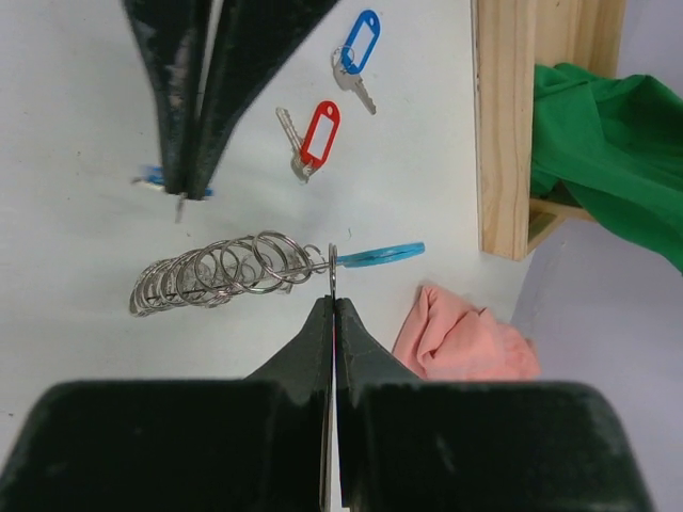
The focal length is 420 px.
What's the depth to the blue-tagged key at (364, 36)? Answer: Approximately 297 millimeters.
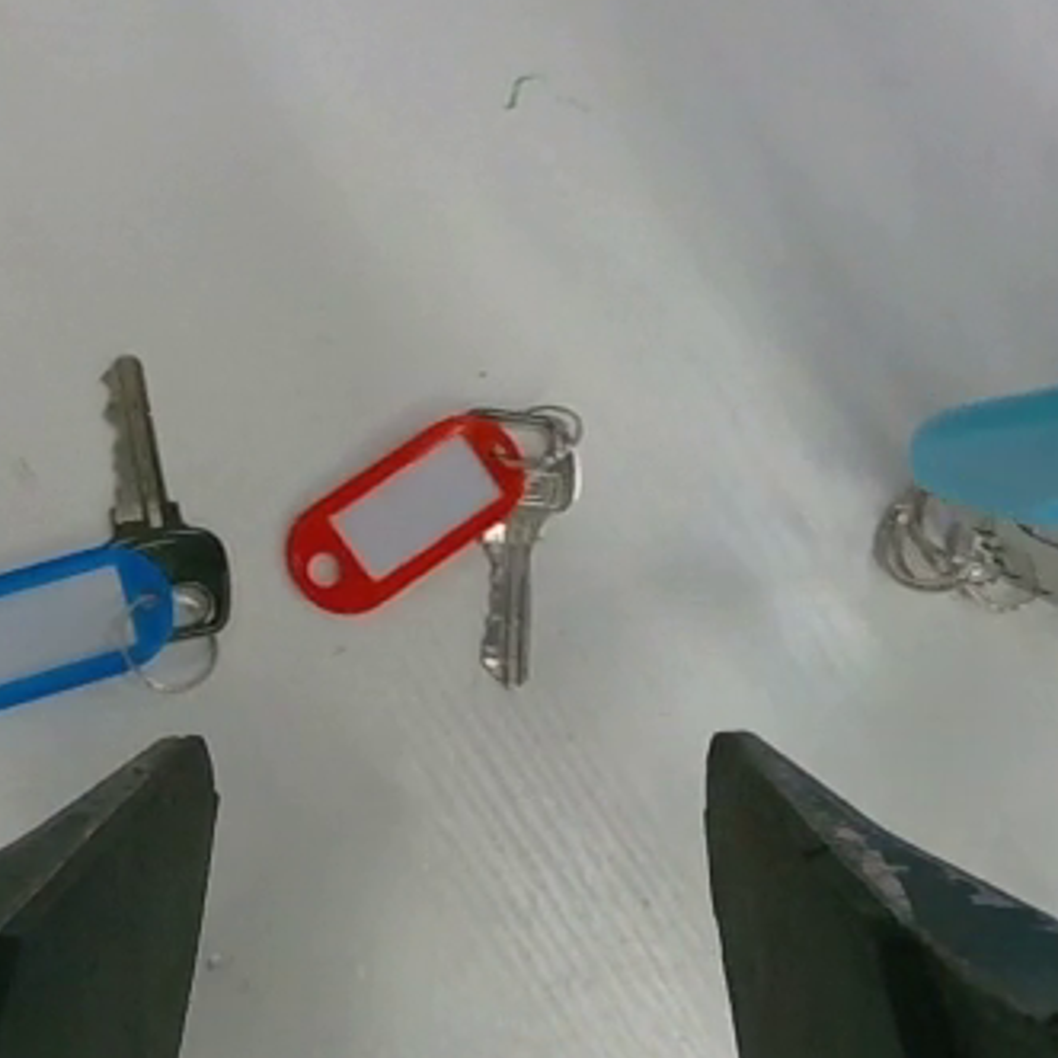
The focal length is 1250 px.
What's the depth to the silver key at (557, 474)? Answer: Approximately 240 millimeters.
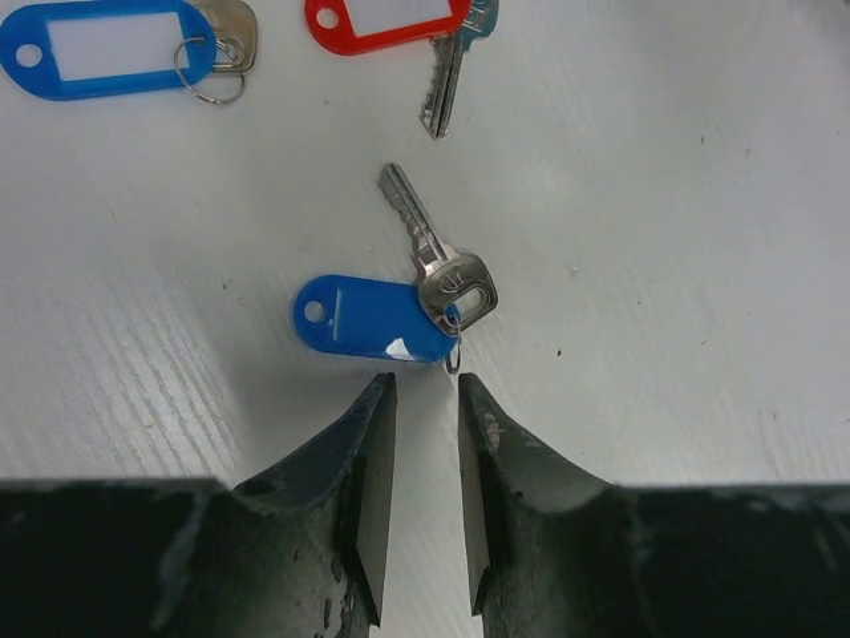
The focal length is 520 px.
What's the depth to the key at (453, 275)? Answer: Approximately 154 millimeters.
